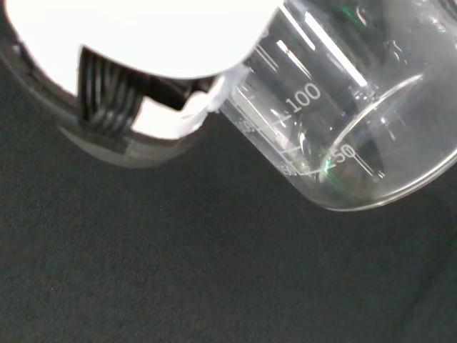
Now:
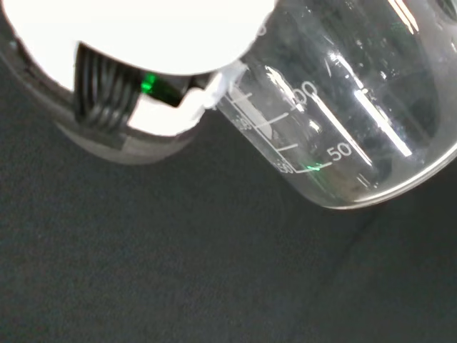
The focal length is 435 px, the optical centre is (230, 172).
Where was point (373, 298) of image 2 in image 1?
out of view
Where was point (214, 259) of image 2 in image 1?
[246, 322]
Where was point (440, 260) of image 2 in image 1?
out of view
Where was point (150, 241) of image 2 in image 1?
[172, 299]
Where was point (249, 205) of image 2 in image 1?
[284, 257]
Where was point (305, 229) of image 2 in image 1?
[354, 288]
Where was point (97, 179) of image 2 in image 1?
[114, 226]
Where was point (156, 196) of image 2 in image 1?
[178, 246]
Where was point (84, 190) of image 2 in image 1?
[100, 238]
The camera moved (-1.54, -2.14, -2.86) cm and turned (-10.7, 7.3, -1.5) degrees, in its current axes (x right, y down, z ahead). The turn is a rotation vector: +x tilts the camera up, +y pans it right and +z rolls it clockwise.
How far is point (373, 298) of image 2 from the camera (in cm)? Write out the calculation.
In image 1: out of view, so can't triangulate
Estimated depth: about 36.7 cm
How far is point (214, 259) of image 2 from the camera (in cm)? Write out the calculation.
In image 1: (246, 322)
Lens distortion: small
Without the rotation = (246, 322) rotated by (10.7, -7.3, 1.5) degrees = (188, 236)
Disparity in x = 188 - 214 = -26 px
Pixels from centre = 188 - 230 = -42 px
Depth = (focal length * move right - pixels from centre * move ahead) / disparity = (435 * (-1.54) - (-42) * (-2.86)) / (-26) = (-669.9 - 120.12) / (-26) = -790.02 / (-26) = 30.4 cm
